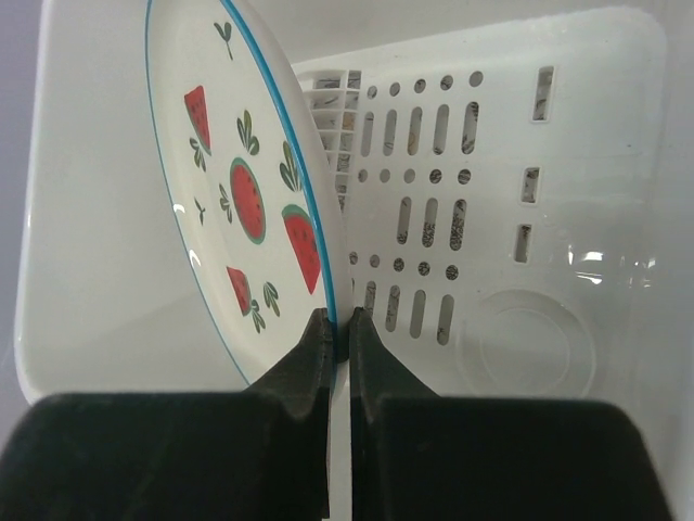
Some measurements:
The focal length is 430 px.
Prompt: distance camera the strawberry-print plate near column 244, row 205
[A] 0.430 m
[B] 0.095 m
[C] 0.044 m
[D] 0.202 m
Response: D

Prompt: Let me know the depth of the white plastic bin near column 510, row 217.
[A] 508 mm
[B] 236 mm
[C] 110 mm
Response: B

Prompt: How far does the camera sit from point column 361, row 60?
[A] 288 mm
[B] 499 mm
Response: A

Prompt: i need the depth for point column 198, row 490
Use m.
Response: 0.030 m.

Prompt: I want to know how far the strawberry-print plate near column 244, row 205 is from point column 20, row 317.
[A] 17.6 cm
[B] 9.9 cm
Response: A

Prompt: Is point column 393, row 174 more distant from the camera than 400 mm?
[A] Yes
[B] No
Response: B

